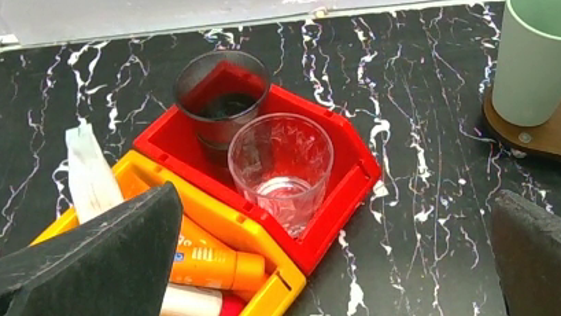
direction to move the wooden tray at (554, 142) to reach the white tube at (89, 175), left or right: left
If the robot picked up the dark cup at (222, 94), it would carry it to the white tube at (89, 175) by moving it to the left in the frame.
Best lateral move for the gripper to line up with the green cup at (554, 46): right.
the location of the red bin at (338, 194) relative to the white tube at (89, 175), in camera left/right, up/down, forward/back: 7 inches to the right, 1 inch down and 2 inches forward
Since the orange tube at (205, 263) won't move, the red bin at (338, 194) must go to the left in the image to meet it.
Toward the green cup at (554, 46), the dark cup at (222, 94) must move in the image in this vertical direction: up.
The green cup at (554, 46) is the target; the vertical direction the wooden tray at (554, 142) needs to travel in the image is up.
